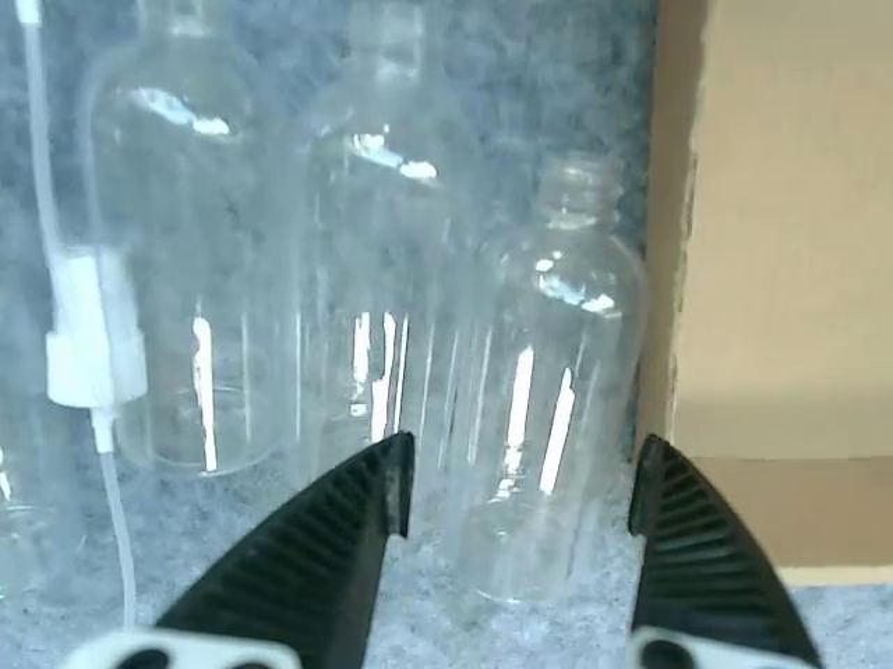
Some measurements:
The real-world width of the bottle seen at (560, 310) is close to 47mm.
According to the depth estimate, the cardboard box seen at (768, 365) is 172mm from the camera.
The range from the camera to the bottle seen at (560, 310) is 169mm.
